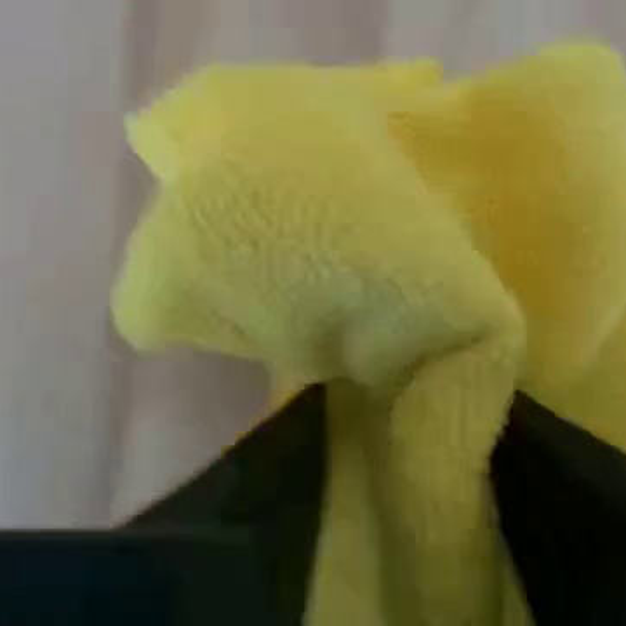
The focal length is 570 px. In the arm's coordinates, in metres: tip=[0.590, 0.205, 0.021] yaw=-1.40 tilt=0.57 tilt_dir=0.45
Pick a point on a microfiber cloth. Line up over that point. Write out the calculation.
Microfiber cloth: at (400, 240)
Going straight down, the gripper lands at: (409, 411)
Error right in the image ≈ 0.001 m
Error up in the image ≈ 0.025 m
Image right, in the arm's axes = (cos(yaw), sin(yaw)) = (cos(-1.40), sin(-1.40)) = (0.170, -0.985)
Image up, in the arm's axes = (-sin(yaw), cos(yaw)) = (0.985, 0.170)
Move = error right * image right + error up * image up = 0.001 * (0.170, -0.985) + 0.025 * (0.985, 0.170) = (0.025, 0.003) m
Target = tip + move = (0.590, 0.205) + (0.025, 0.003) = (0.615, 0.208) m
Length of the move = sqrt(0.025^2 + 0.003^2) = 0.025 m
Already lined up (within 0.02 m)? 0.025 >= 0.02, so no
